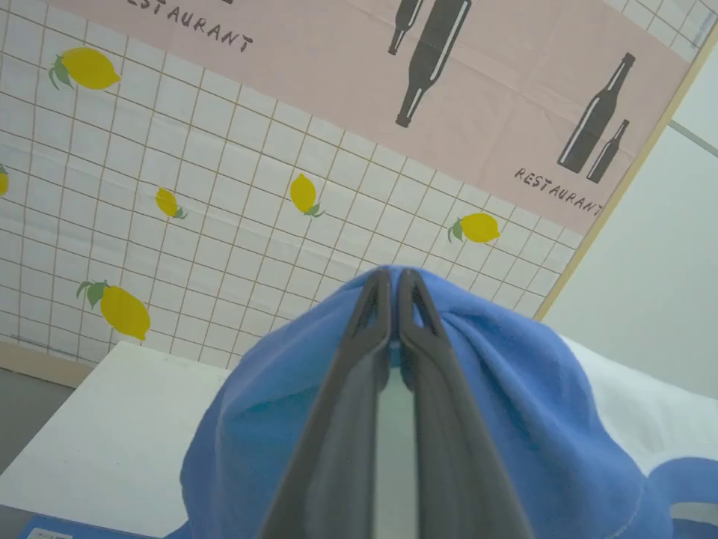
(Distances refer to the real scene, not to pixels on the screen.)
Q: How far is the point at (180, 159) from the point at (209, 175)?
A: 4.3 centimeters
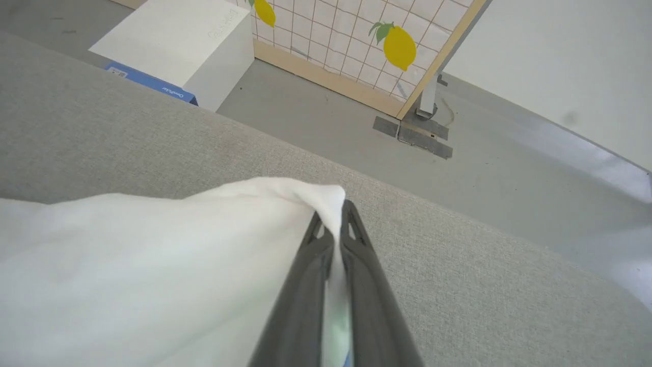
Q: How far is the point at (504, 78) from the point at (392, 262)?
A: 78.0 centimeters
